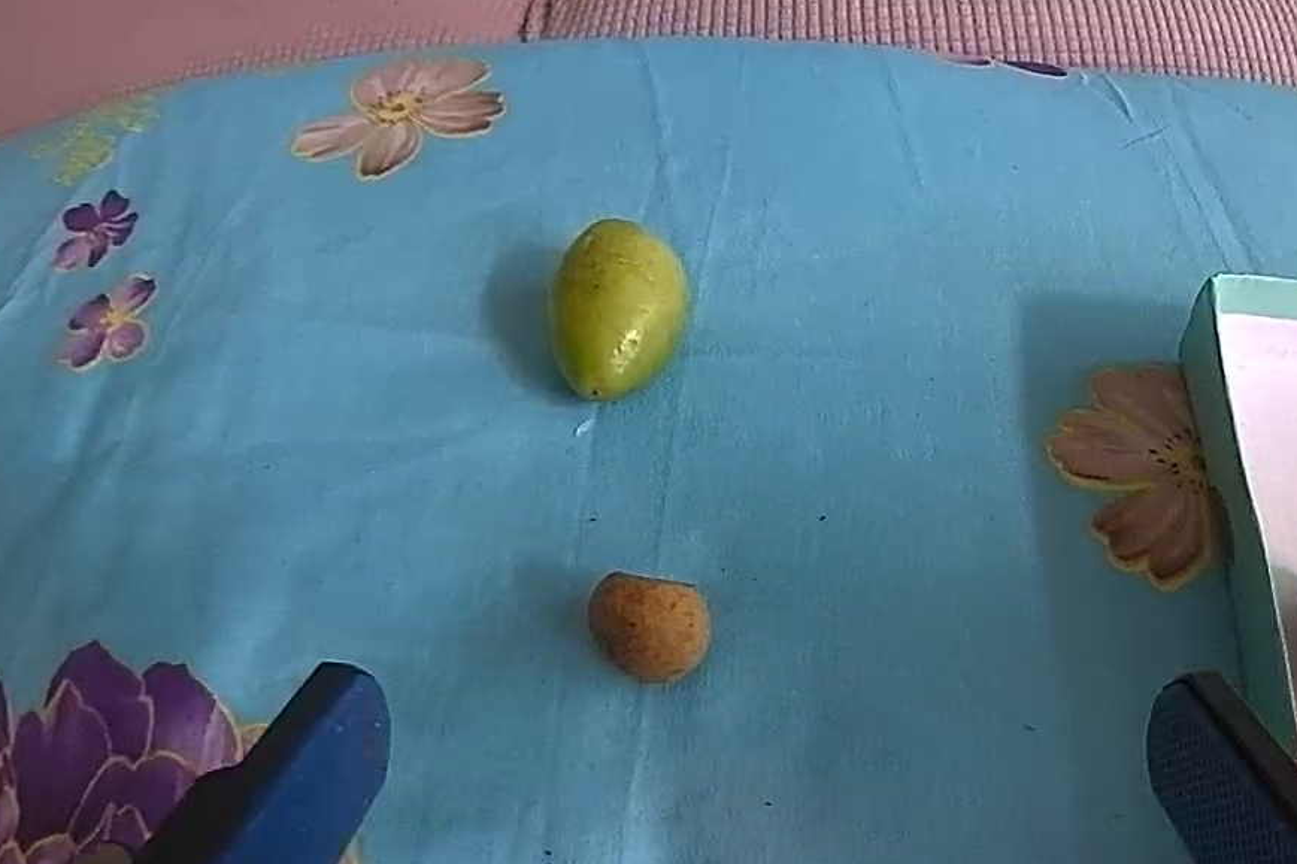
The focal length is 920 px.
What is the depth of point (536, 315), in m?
0.256
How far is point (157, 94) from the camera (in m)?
0.348
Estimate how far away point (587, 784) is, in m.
0.170
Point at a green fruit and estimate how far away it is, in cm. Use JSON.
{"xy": [620, 308], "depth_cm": 22.5}
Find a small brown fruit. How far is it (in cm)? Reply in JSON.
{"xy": [652, 624], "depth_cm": 17.3}
